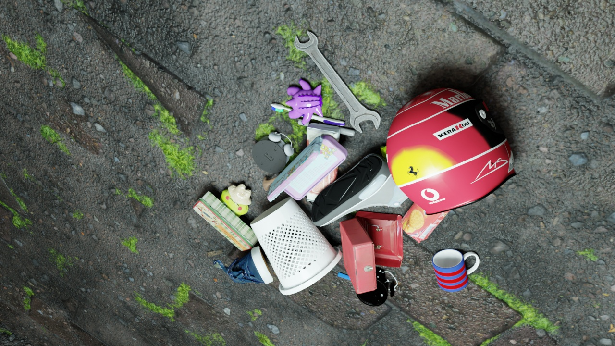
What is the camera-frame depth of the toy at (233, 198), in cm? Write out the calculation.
Edge pixels: (223, 190), (247, 212)
Actual size parallel to the image plane ≈ 9.2 cm
Apparent size = √((247 − 223)² + (212 − 190)²) = 33 px
Focal length ≈ 440 px
Depth = focal length × actual size / apparent size = 440 × 9.2 / 33 = 122.7 cm
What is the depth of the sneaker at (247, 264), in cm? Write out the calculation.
Edge pixels: (214, 265), (260, 249)
Actual size parallel to the image plane ≈ 13.8 cm
Apparent size = √((260 − 214)² + (265 − 249)²) = 49 px
Depth = focal length × actual size / apparent size = 440 × 13.8 / 49 = 123.9 cm
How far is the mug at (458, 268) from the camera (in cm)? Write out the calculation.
Edge pixels: (431, 264), (479, 264)
Actual size parallel to the image plane ≈ 11.9 cm
Apparent size = 479 − 431 = 48 px
Depth = focal length × actual size / apparent size = 440 × 11.9 / 48 = 109.1 cm
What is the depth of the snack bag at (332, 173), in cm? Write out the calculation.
Edge pixels: (313, 122), (313, 201)
Actual size parallel to the image plane ≈ 19.3 cm
Apparent size = 201 − 122 = 79 px
Depth = focal length × actual size / apparent size = 440 × 19.3 / 79 = 107.5 cm
